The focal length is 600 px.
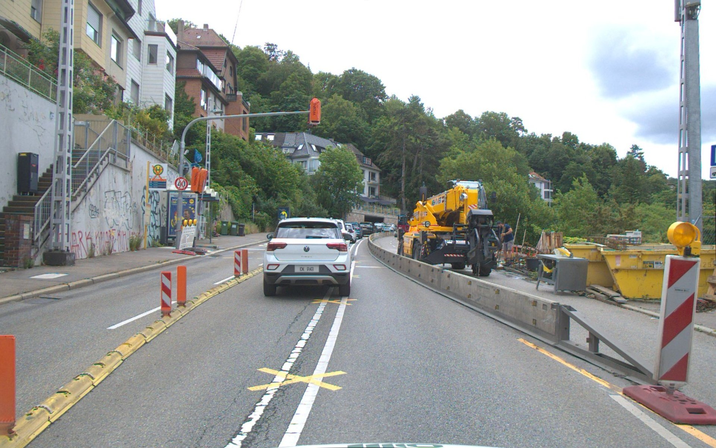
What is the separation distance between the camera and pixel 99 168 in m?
20.8

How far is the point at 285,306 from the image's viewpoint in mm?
10797

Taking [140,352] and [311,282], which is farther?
[311,282]

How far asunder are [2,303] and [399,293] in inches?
299

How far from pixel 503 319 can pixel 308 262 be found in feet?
12.2

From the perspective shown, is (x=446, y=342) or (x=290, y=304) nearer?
(x=446, y=342)

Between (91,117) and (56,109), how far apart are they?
11.7ft

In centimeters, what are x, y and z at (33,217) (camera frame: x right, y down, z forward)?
(-953, -7, 1734)

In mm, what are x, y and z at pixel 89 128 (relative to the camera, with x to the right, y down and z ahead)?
(-10278, -3253, 22551)

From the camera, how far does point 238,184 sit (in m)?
58.4

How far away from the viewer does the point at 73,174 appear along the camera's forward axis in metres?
17.6

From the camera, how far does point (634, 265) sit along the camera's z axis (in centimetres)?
1311

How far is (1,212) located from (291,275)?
11.0 meters

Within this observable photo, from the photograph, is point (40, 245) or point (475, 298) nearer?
point (475, 298)

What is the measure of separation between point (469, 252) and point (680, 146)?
6.26 metres

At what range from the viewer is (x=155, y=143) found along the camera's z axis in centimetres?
2801

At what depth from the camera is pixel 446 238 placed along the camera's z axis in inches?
729

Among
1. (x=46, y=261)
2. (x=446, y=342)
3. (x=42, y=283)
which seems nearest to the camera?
(x=446, y=342)

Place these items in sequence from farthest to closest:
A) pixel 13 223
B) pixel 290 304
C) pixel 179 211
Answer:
pixel 179 211 > pixel 13 223 > pixel 290 304

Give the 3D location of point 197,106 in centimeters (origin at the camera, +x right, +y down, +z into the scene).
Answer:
(-1805, -1183, 6544)

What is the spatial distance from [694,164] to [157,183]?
19732 millimetres

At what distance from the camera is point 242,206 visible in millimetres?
57088

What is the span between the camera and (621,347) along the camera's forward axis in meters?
7.75
